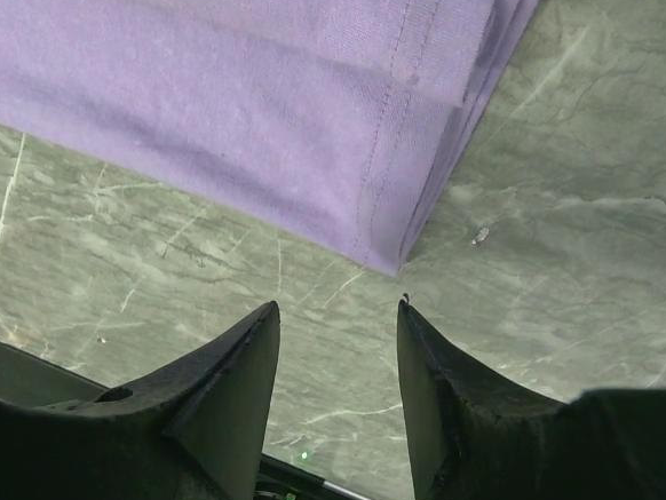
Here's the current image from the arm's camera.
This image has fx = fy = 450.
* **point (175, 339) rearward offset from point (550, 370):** 3.0 inches.
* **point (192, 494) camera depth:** 2.9 inches.
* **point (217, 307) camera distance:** 9.6 inches.
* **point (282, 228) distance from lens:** 7.6 inches.
